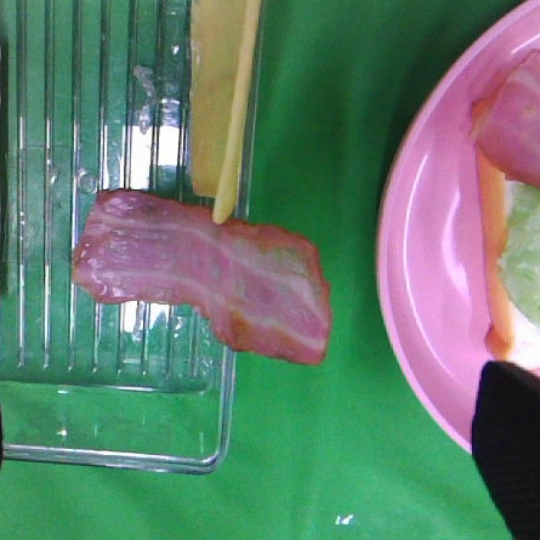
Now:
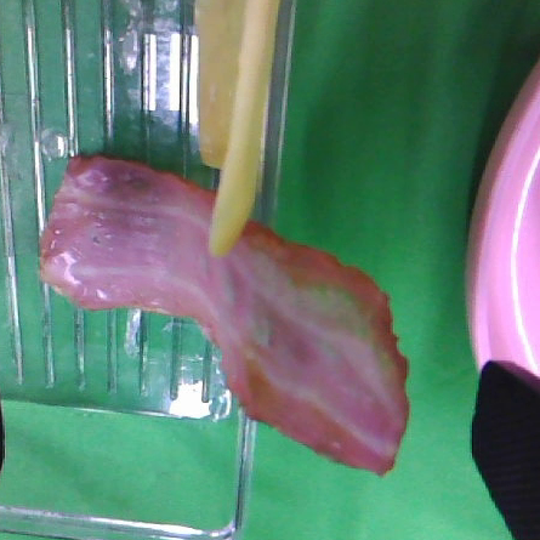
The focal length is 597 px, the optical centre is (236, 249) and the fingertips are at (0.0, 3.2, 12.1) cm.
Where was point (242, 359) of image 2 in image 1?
[226, 313]
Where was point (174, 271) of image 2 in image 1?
[173, 270]
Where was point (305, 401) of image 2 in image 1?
[269, 327]
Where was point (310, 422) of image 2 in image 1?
[272, 341]
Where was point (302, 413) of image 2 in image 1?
[268, 336]
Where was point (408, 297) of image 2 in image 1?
[340, 288]
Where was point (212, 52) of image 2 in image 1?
[202, 119]
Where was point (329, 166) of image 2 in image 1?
[282, 195]
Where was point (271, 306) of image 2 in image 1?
[245, 269]
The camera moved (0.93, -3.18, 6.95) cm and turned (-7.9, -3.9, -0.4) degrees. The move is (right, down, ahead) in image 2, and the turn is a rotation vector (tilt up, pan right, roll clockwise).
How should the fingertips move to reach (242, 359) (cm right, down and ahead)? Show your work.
Same point in image 1: (226, 313)
Lens distortion: small
Corrected for the turn = (226, 313) rotated by (7.9, 3.9, 0.4) degrees = (267, 231)
Disparity in y = 231 − 359 = -128 px
Pixels from centre = 231 − 249 = -18 px
Depth = (focal length × move down − pixels from centre × move ahead) ÷ disparity = (597 × (-3.18) − (-18) × 6.95) ÷ (-128) = (-1898.46 − (-125.1)) ÷ (-128) = -1773.36 ÷ (-128) = 13.9 cm
Right of the camera = (x − centre x) × depth ÷ focal length = (242 − 236) × 13.9 ÷ 597 = 0.1 cm
Down from the camera = (y − centre y) × depth ÷ focal length = (359 − 249) × 13.9 ÷ 597 = 2.6 cm
From the fingertips = (right, down, depth) − fingertips = (0.1, 2.6, 13.9) − (0.0, 3.2, 12.1) = (0.1, -0.6, 1.8) cm
Between the fingers? no
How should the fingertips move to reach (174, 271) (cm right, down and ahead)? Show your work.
Same point in image 1: (173, 270)
Lens distortion: small
Corrected for the turn = (173, 270) rotated by (7.9, 3.9, 0.4) degrees = (214, 187)
Disparity in y = 187 − 271 = -84 px
Pixels from centre = 187 − 249 = -62 px
Depth = (focal length × move down − pixels from centre × move ahead) ÷ disparity = (597 × (-3.18) − (-62) × 6.95) ÷ (-84) = (-1898.46 − (-430.9)) ÷ (-84) = -1467.56 ÷ (-84) = 17.5 cm
Right of the camera = (x − centre x) × depth ÷ focal length = (174 − 236) × 17.5 ÷ 597 = -1.8 cm
Down from the camera = (y − centre y) × depth ÷ focal length = (271 − 249) × 17.5 ÷ 597 = 0.6 cm
From the fingertips = (right, down, depth) − fingertips = (-1.8, 0.6, 17.5) − (0.0, 3.2, 12.1) = (-1.8, -2.6, 5.4) cm
Between the fingers? no
